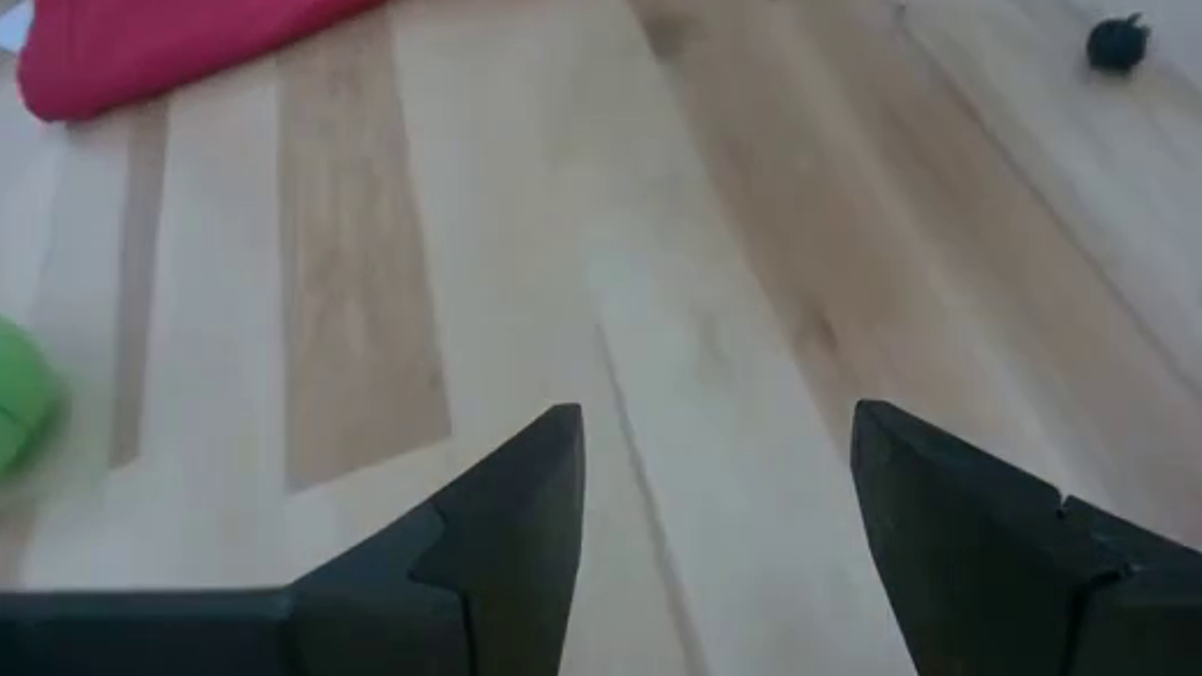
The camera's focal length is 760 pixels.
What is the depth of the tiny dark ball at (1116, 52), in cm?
20.4
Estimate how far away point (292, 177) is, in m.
0.252
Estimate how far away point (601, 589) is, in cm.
16.5
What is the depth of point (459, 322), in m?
0.208
